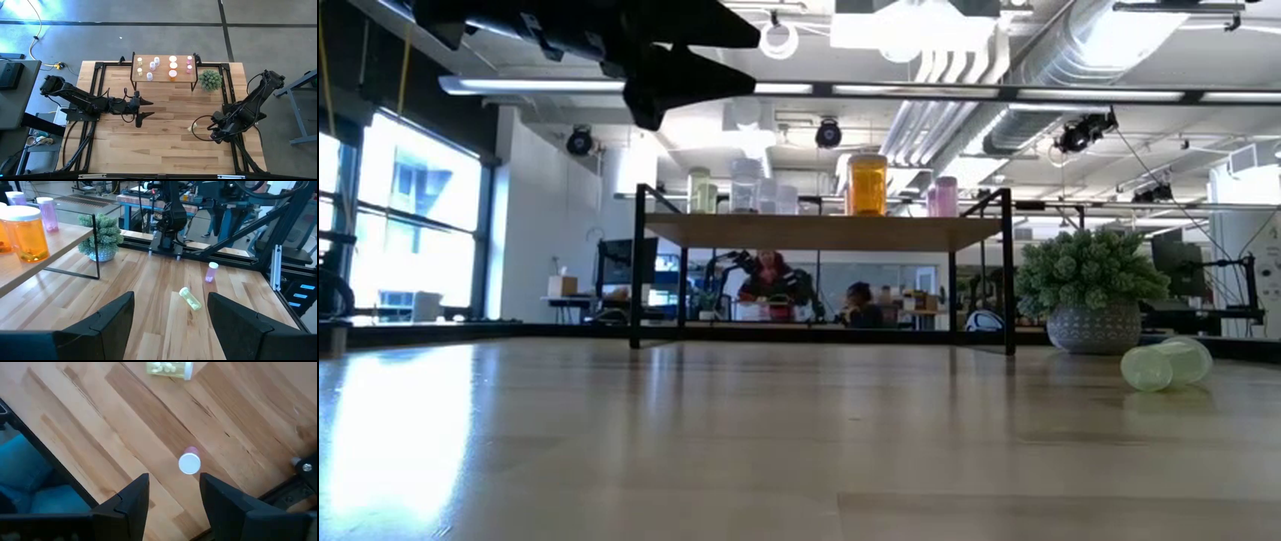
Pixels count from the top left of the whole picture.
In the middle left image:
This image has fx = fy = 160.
Prompt: tcp to the yellow-green bottle @ (190,299) along the approach axis, how far
Roughly is fine. Say it as you would aloud.
Response: two hundred sixty-six millimetres

Prompt: Determine the left-right offset of the yellow-green bottle @ (190,299) from the fingertips. Roughly is fine. Say it as you would aloud.
Response: right sixty-nine millimetres

